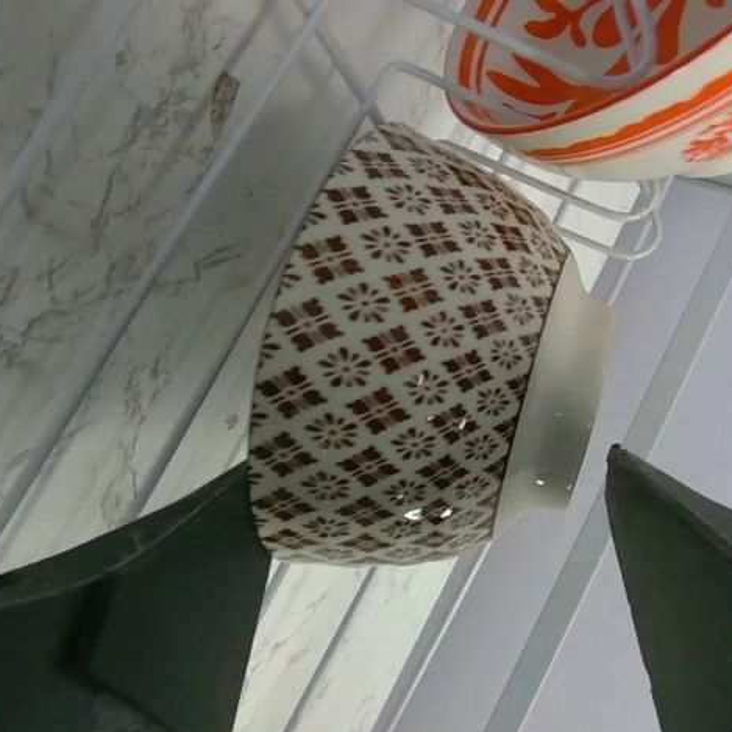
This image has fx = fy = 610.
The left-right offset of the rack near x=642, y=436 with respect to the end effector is 6.7cm right.
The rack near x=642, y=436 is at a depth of 20.5cm.
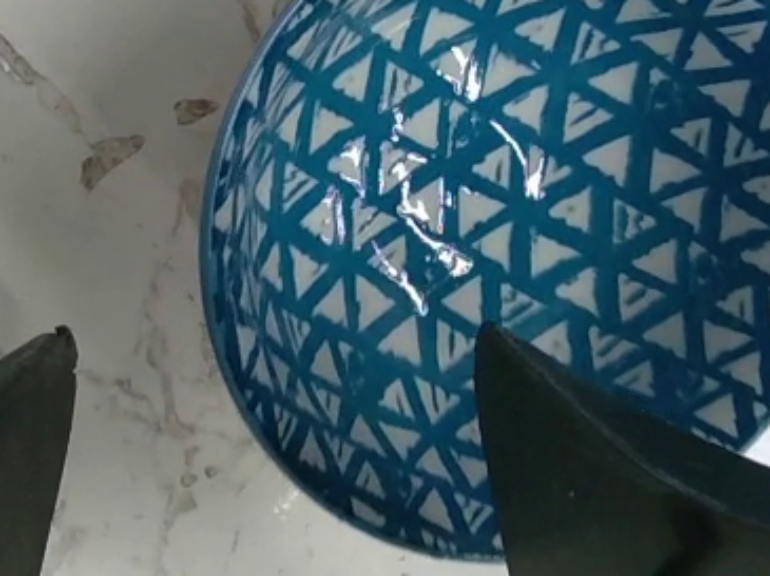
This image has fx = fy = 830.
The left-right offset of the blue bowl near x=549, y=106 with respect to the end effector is 5.9cm right.
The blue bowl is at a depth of 17.7cm.
